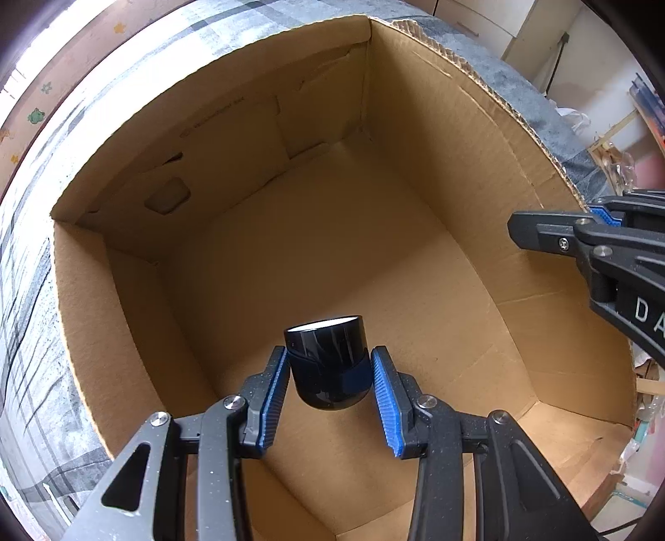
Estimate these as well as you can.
the cardboard box seen at 416,270 depth: 0.17 m
point 222,430 camera distance: 0.06 m
distance camera to point 503,220: 0.11 m
point 414,485 or point 149,162 in front: point 149,162
depth at point 330,263: 0.17 m
